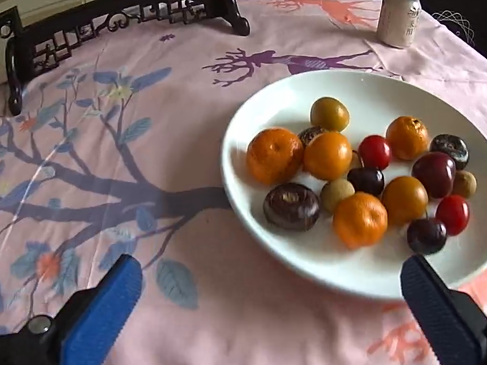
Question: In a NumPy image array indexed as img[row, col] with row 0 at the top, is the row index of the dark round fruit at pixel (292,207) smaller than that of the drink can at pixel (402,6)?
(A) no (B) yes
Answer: (A) no

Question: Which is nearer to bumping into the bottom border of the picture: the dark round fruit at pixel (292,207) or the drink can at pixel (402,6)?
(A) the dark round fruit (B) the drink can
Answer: (A) the dark round fruit

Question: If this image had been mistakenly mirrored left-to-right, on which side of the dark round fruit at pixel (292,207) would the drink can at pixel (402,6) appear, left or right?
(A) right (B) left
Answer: (B) left

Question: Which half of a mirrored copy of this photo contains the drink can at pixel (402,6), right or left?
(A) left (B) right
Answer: (A) left

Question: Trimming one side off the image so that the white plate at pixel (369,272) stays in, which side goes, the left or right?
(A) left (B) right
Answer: (A) left

